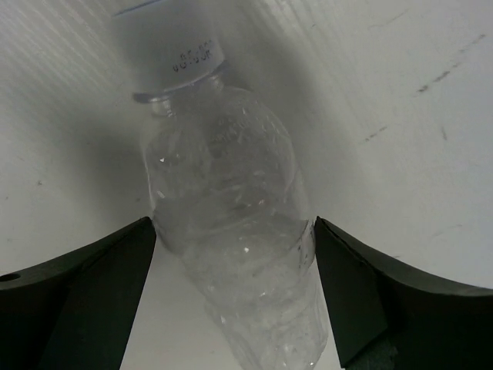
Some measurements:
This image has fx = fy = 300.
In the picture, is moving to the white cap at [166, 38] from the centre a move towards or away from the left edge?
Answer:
Towards.
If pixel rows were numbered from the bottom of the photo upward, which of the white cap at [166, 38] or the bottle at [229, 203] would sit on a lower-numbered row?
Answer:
The bottle.
